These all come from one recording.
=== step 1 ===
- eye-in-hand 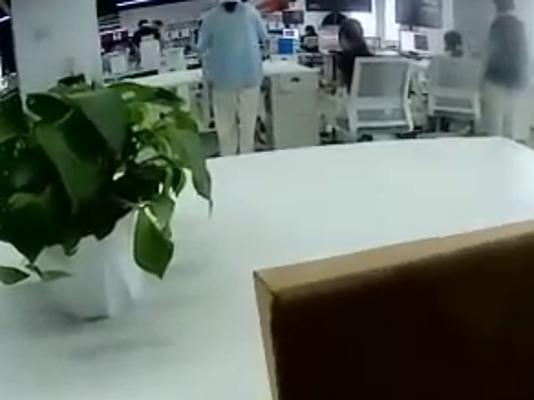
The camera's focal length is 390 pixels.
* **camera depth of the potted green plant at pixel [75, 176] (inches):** 12
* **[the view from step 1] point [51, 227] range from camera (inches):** 13
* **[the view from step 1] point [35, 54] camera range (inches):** 173
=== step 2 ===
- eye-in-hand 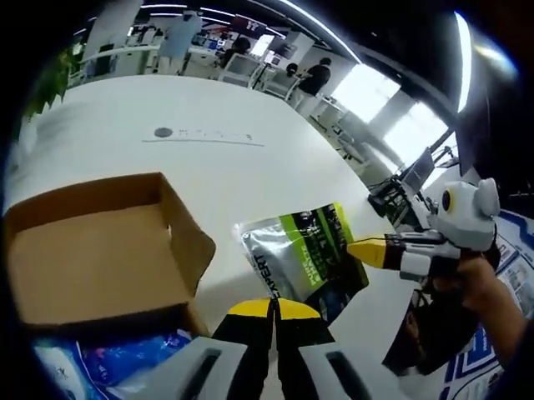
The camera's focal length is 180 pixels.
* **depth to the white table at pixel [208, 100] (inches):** 18
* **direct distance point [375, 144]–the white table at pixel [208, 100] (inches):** 158
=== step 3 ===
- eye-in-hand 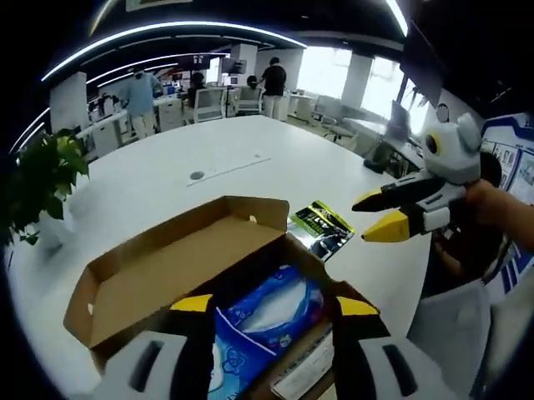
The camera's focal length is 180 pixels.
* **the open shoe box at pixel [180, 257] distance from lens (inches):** 8
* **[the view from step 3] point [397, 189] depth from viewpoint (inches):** 7
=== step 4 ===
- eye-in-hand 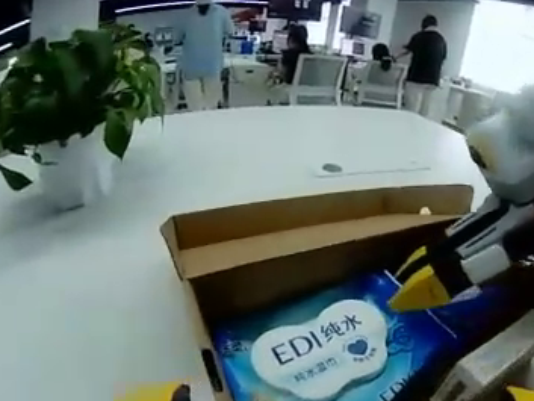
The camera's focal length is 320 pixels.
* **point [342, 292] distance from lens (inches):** 10
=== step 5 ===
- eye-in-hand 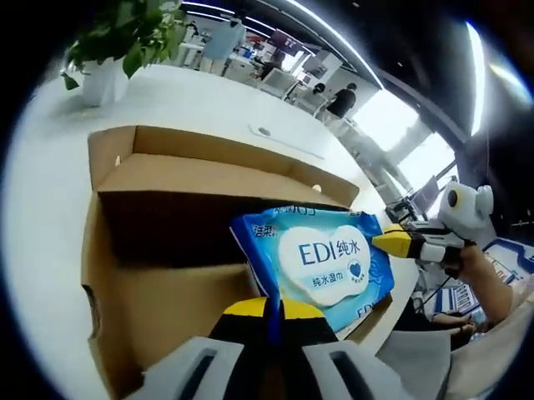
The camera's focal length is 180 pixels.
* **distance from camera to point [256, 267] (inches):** 4
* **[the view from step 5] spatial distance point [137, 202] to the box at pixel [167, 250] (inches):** 3
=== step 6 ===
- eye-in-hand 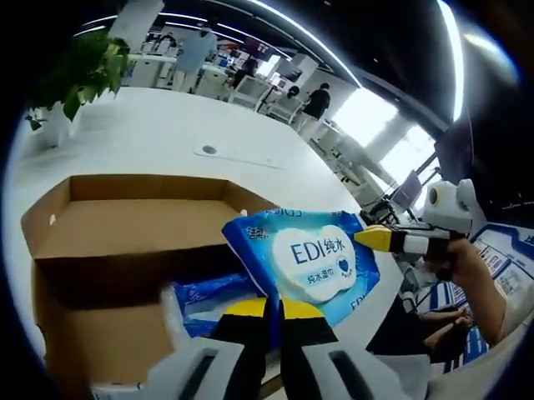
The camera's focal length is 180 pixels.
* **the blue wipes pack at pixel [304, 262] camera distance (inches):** 5
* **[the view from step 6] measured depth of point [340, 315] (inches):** 5
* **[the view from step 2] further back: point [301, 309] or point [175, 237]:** point [175, 237]
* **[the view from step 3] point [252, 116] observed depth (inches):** 40
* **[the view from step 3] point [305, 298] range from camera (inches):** 7
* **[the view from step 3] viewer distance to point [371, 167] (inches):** 26
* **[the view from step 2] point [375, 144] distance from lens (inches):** 130
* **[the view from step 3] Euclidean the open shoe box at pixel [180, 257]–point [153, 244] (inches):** 3
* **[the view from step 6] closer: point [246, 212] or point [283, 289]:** point [283, 289]
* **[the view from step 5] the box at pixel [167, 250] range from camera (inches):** 6
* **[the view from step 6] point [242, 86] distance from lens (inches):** 72
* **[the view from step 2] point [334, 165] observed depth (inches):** 23
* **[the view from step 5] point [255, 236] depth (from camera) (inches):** 5
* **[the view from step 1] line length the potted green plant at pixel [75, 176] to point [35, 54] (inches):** 217
